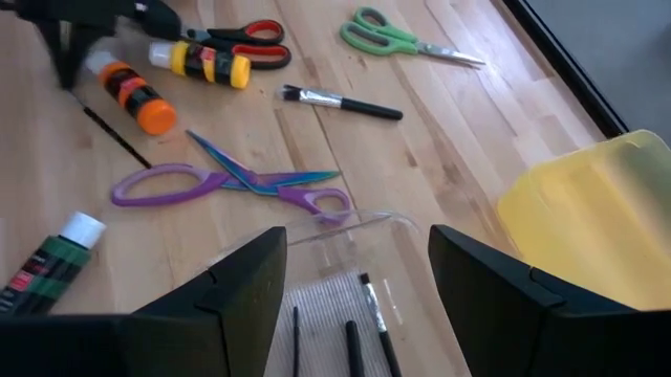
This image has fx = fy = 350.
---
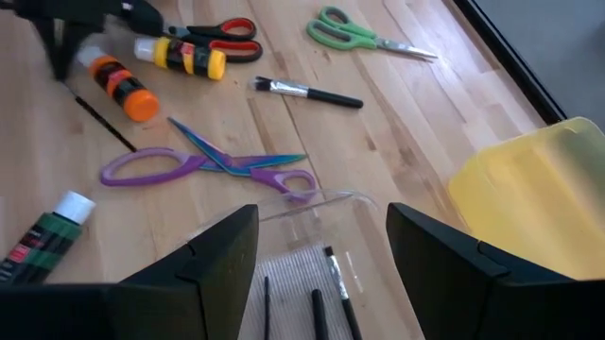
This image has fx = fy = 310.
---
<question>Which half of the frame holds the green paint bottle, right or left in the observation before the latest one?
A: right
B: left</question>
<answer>B</answer>
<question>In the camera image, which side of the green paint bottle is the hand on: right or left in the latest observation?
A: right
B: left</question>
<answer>A</answer>
